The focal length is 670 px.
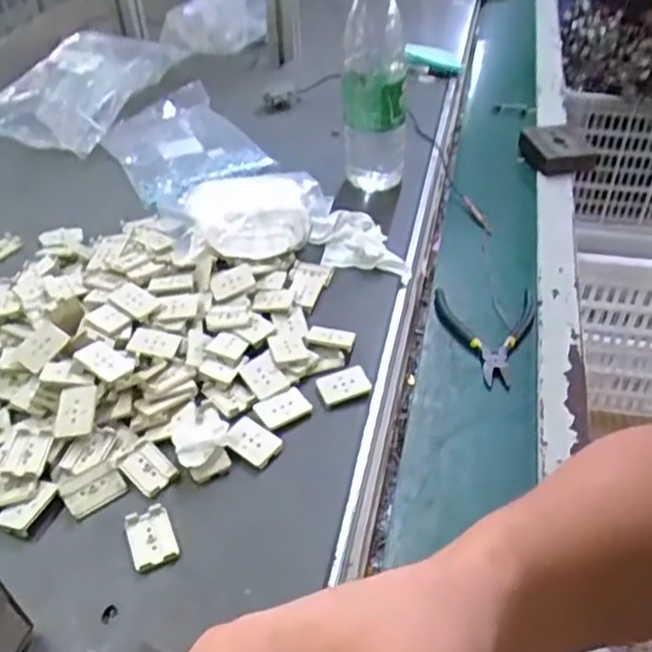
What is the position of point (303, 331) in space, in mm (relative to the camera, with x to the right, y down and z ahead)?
(-19, 5, 547)

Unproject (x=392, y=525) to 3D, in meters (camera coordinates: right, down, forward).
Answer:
(0.047, 0.139, 0.470)

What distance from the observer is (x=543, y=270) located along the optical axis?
26.45 inches

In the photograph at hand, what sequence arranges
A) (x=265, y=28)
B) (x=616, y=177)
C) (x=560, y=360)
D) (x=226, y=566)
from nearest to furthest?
(x=226, y=566) → (x=560, y=360) → (x=265, y=28) → (x=616, y=177)

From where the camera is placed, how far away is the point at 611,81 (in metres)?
1.515

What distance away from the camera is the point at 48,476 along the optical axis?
18.02 inches

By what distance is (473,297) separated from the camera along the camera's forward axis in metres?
0.622

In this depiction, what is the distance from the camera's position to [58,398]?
489mm

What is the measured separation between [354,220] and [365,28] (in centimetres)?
17.4

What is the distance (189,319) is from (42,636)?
25.0cm

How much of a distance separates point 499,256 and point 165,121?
1.467ft

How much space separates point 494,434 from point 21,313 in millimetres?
398

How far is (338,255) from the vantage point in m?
0.631

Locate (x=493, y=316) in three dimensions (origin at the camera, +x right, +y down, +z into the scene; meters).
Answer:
(0.153, -0.009, 0.612)

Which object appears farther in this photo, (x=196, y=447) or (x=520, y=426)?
(x=520, y=426)

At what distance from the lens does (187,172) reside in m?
0.743

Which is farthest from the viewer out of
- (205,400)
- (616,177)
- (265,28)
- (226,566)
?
(616,177)

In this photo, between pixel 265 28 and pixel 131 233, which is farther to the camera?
pixel 265 28

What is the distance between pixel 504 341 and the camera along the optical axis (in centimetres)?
58.3

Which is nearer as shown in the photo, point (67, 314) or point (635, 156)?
point (67, 314)

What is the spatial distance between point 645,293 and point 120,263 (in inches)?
27.68

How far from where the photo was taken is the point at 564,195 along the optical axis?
81.2cm

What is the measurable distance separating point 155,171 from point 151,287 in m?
0.212
